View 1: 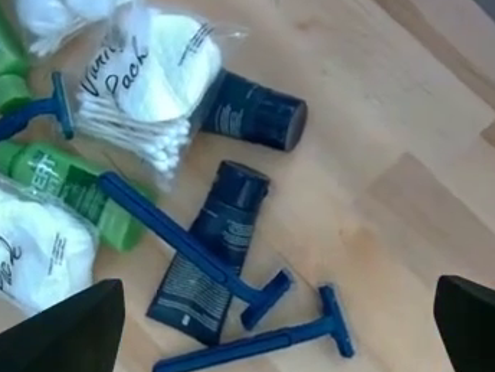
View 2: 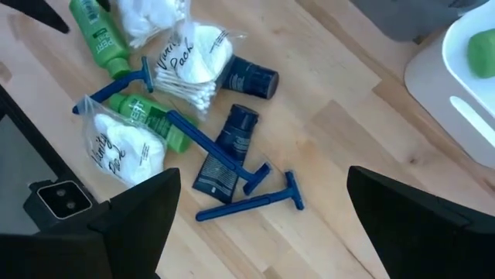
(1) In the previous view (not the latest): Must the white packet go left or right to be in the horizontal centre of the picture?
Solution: right
